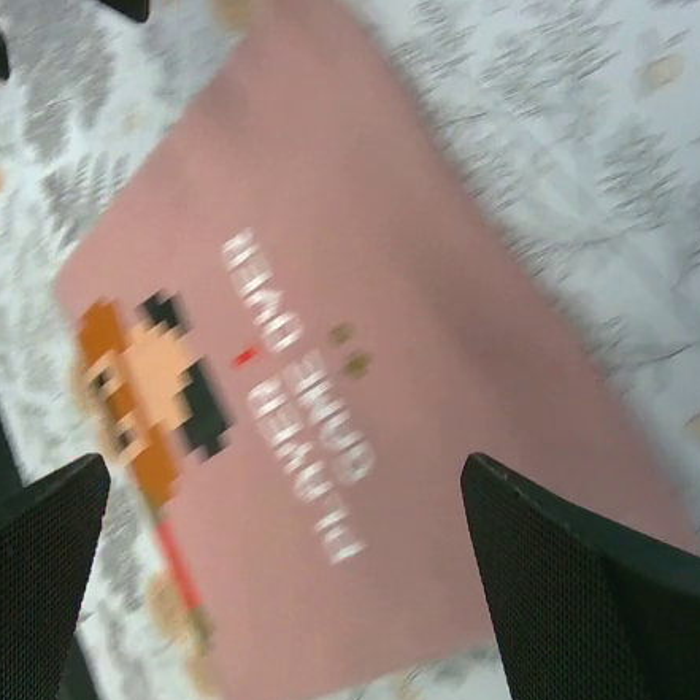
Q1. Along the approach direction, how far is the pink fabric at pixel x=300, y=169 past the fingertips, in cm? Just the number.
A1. 14.7

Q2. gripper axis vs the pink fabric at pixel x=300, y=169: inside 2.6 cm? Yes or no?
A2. yes

